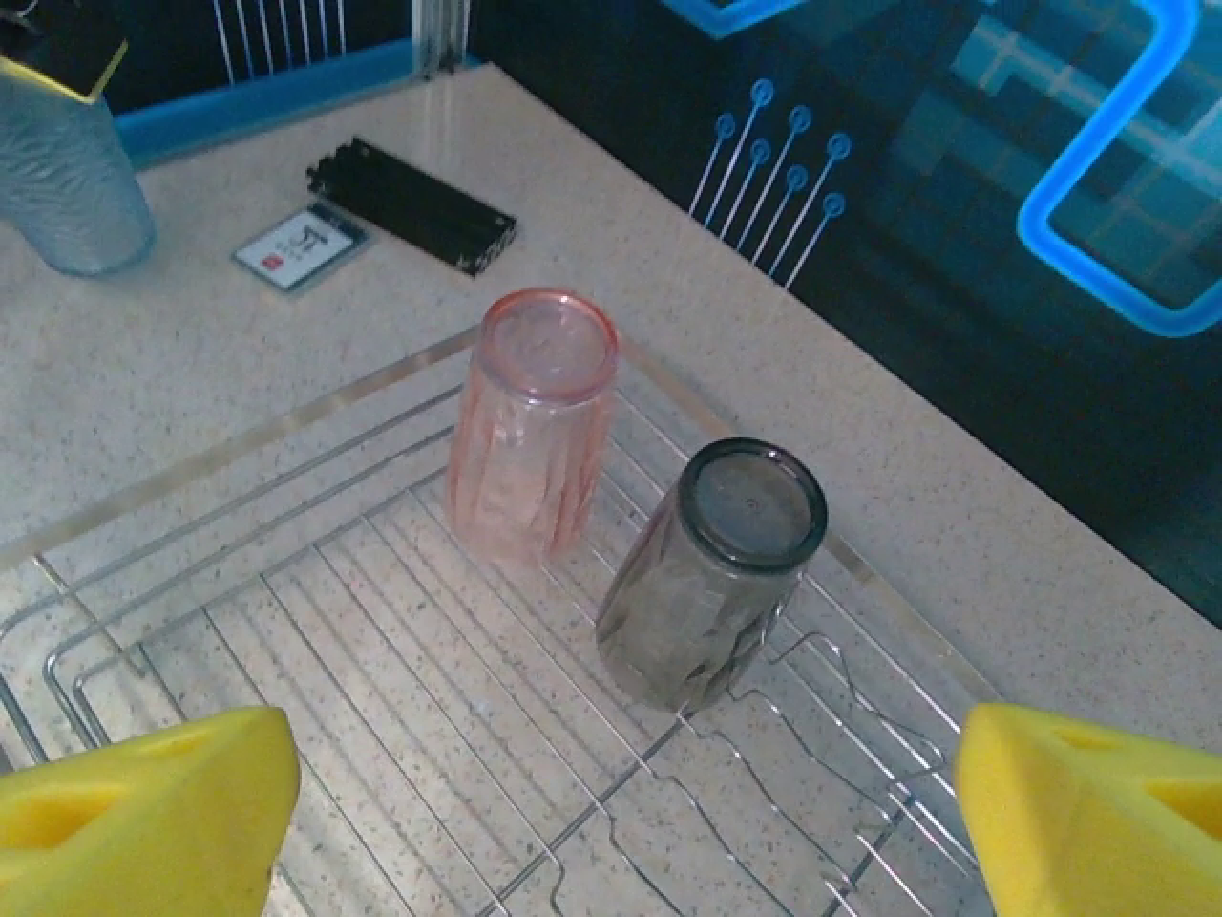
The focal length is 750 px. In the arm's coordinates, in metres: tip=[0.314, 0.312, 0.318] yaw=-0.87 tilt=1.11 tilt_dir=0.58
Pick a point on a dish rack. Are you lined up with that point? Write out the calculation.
Dish rack: at (287, 572)
Where the gripper would land if it went straight down: below the picture
Offset right in the picture ~ -0.114 m
Offset up in the picture ~ 0.168 m
Picture right, in the arm's axes = (cos(yaw), sin(yaw)) = (cos(-0.87), sin(-0.87)) = (0.645, -0.764)
Picture up, in the arm's axes = (-sin(yaw), cos(yaw)) = (0.764, 0.645)
Move = offset right * picture right + offset up * picture up = -0.114 * (0.645, -0.764) + 0.168 * (0.764, 0.645) = (0.055, 0.195) m
Target = tip + move = (0.314, 0.312) + (0.055, 0.195) = (0.369, 0.507) m
Distance to move = sqrt(0.055**2 + 0.195**2) = 0.203 m
Lined up (within 0.02 m)? 0.203 >= 0.02, so no
